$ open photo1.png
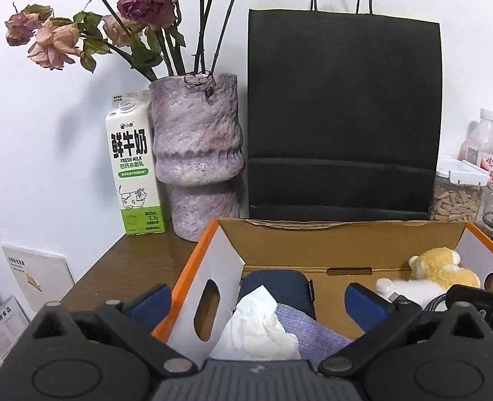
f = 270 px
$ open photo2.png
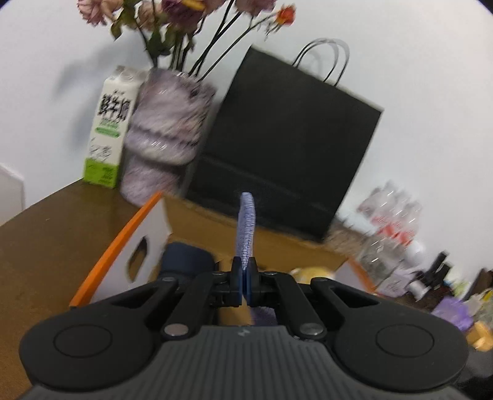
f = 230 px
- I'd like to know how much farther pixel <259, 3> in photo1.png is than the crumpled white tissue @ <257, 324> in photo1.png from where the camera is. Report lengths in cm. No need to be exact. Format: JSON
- {"answer_cm": 18}
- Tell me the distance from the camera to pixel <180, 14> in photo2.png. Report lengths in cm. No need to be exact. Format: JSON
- {"answer_cm": 20}
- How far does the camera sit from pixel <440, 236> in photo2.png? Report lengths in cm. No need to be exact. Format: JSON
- {"answer_cm": 54}
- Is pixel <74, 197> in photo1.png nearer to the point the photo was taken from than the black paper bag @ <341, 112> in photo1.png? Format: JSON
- {"answer": false}
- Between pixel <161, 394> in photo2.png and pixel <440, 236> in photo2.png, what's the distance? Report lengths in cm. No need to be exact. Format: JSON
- {"answer_cm": 83}
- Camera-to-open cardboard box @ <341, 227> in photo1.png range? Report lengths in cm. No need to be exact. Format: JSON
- {"answer_cm": 29}
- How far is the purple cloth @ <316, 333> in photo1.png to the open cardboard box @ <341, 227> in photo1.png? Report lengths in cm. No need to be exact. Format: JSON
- {"answer_cm": 14}
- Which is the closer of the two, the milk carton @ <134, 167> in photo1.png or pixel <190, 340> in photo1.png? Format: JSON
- {"answer": "pixel <190, 340> in photo1.png"}
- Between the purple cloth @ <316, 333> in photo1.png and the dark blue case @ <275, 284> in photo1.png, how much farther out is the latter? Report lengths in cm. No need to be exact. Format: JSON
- {"answer_cm": 6}
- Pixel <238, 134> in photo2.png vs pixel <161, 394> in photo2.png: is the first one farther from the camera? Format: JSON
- {"answer": true}
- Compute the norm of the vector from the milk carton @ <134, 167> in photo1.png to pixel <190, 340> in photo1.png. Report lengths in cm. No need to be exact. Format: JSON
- {"answer_cm": 30}
